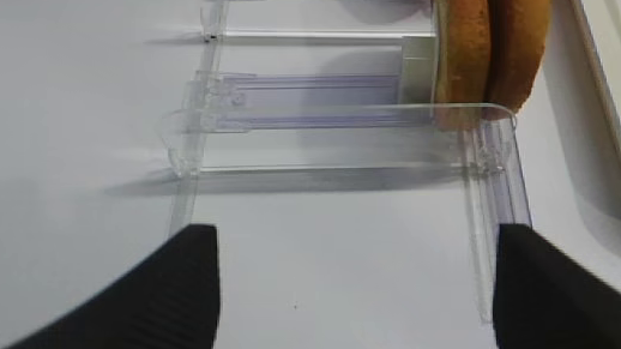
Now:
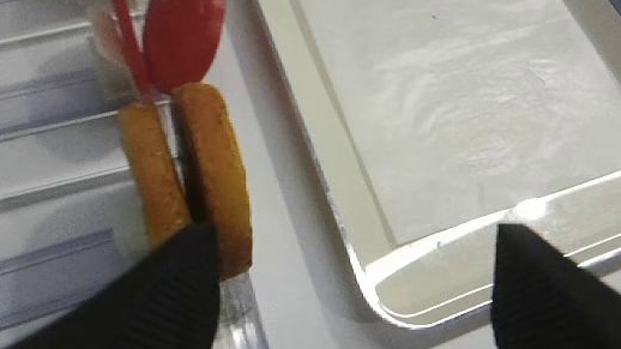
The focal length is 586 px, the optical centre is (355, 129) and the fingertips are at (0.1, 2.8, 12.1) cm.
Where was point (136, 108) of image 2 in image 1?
out of view
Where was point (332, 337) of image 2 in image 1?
[584, 223]
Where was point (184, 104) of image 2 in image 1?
out of view
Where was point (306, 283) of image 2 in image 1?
[562, 166]
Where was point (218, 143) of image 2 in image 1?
out of view
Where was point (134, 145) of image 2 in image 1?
out of view
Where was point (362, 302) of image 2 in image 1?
out of view
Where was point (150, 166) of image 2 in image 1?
out of view
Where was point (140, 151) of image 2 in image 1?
out of view
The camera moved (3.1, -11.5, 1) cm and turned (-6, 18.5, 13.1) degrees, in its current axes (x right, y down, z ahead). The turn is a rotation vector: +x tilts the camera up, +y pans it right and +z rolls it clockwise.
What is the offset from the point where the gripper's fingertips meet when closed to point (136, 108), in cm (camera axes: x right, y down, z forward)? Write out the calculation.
Same point in image 1: out of view, so can't triangulate
Depth by eye: about 27.1 cm
Right of the camera = (x - centre x) * depth / focal length = (136 - 355) * 27.1 / 586 = -10.1 cm
Down from the camera = (y - centre y) * depth / focal length = (108 - 129) * 27.1 / 586 = -1.0 cm
From the fingertips = (right, down, depth) - fingertips = (-10.1, -1.0, 27.1) - (0.1, 2.8, 12.1) = (-10.2, -3.8, 15.0) cm
Is that point where the fingertips would close? no
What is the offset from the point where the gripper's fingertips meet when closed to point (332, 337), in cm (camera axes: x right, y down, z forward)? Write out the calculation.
Same point in image 1: (584, 223)
Lens distortion: small
Without the rotation = (584, 223) rotated by (6, -18.5, -13.1) degrees = (392, 127)
Parallax in y = 127 - 337 = -210 px
Pixels from centre = 127 - 129 = -2 px
Depth = (focal length * move down - pixels from centre * move ahead) / parallax = (586 * (-11.5) - (-2) * 1) / (-210) = (-6739 - (-2)) / (-210) = -6737 / (-210) = 32.1 cm
Right of the camera = (x - centre x) * depth / focal length = (332 - 355) * 32.1 / 586 = -1.3 cm
Down from the camera = (y - centre y) * depth / focal length = (337 - 129) * 32.1 / 586 = 11.4 cm
From the fingertips = (right, down, depth) - fingertips = (-1.3, 11.4, 32.1) - (0.1, 2.8, 12.1) = (-1.4, 8.6, 20.0) cm
Is that point where the fingertips would close? no
